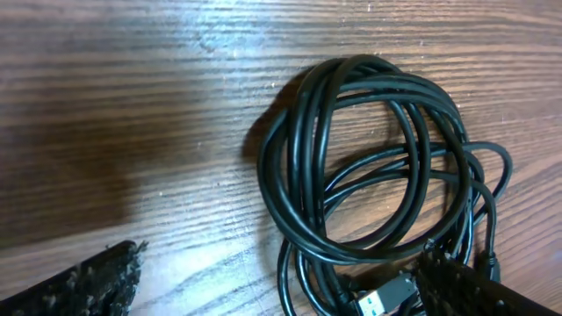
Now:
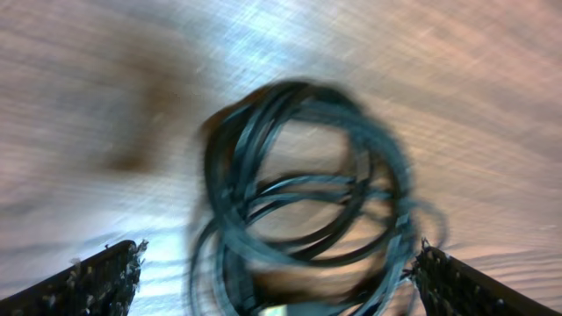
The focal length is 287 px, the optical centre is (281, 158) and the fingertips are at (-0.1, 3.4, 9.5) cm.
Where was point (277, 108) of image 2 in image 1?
[318, 104]
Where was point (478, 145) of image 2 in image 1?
[517, 61]
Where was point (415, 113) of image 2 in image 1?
[448, 50]
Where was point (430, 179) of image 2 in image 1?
[477, 113]
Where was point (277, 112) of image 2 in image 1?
[319, 109]
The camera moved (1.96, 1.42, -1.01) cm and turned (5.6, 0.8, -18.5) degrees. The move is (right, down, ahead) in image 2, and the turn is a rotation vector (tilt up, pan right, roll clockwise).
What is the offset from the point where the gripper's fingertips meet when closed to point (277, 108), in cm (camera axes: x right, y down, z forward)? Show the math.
Same point in image 1: (318, 104)
Lens distortion: small
With the camera's turn undone = (318, 104) rotated by (-5.6, -0.8, 18.5) degrees = (324, 146)
Disparity in x = 324 - 277 = 47 px
Pixels from centre = 324 - 281 = 43 px
Depth = (focal length × move right - pixels from centre × move ahead) / disparity = (287 × 1.96 - 43 × (-1.01)) / 47 = (562.52 - (-43.43)) / 47 = 605.95 / 47 = 12.9 cm
Right of the camera = (x - centre x) × depth / focal length = (277 - 281) × 12.9 / 287 = -0.2 cm
Down from the camera = (y - centre y) × depth / focal length = (108 - 158) × 12.9 / 287 = -2.2 cm
From the fingertips = (right, down, depth) - fingertips = (-0.2, -2.2, 12.9) - (-0.1, 3.4, 9.5) = (-0.1, -5.6, 3.4) cm
Between the fingers? no
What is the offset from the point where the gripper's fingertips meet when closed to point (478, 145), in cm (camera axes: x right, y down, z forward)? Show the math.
Same point in image 1: (517, 61)
Lens distortion: small
With the camera's turn undone = (517, 61) rotated by (-5.6, -0.8, 18.5) degrees = (521, 168)
Disparity in x = 521 - 478 = 43 px
Pixels from centre = 521 - 281 = 240 px
Depth = (focal length × move right - pixels from centre × move ahead) / disparity = (287 × 1.96 - 240 × (-1.01)) / 43 = (562.52 - (-242.4)) / 43 = 804.92 / 43 = 18.7 cm
Right of the camera ≈ 13.0 cm
Down from the camera ≈ -0.9 cm
From the fingertips = (right, down, depth) - fingertips = (13.0, -0.9, 18.7) - (-0.1, 3.4, 9.5) = (13.1, -4.3, 9.2) cm
Between the fingers? no
